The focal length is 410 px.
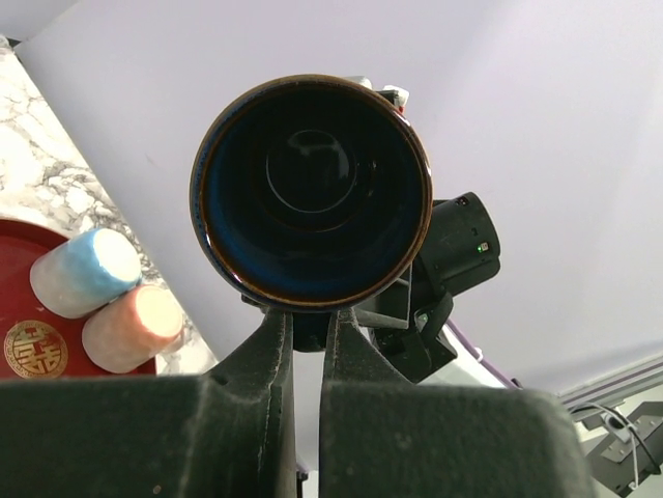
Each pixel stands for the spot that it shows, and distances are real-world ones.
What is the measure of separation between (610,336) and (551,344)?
0.356ft

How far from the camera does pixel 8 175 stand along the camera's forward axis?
51.2 cm

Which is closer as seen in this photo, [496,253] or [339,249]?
[339,249]

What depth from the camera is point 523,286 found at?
732mm

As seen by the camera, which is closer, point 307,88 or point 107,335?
point 307,88

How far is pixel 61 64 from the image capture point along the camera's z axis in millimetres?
678

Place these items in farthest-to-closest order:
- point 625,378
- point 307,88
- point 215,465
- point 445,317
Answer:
1. point 625,378
2. point 445,317
3. point 307,88
4. point 215,465

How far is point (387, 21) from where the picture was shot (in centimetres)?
62.6

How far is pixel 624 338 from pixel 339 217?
84.0 centimetres

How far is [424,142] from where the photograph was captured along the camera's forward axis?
26.44 inches

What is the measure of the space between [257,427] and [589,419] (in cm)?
91.1

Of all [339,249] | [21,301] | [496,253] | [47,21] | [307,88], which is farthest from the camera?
[47,21]

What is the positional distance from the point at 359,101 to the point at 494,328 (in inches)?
29.18

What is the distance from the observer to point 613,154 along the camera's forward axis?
653 millimetres

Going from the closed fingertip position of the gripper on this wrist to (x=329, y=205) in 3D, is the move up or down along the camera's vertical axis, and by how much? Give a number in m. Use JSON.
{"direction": "up", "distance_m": 0.034}

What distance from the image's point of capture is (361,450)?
0.099 ft

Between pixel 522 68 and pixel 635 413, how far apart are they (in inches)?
25.09

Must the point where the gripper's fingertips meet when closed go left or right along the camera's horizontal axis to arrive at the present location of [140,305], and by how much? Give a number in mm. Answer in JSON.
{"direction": "left", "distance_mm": 226}

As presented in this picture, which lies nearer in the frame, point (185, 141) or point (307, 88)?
point (307, 88)

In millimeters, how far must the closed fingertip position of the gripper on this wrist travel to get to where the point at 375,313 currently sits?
66

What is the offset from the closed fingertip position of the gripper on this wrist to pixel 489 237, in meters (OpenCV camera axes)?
(0.122, -0.031, 0.153)

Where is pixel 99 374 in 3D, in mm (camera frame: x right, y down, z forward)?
(-288, 147, 494)

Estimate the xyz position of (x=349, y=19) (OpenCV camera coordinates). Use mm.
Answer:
(24, -368, 632)

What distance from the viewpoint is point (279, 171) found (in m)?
0.129

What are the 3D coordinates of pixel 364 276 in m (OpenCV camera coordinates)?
(0.009, 0.006, 0.117)

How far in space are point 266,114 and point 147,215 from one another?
0.714 metres

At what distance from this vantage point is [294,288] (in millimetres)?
117
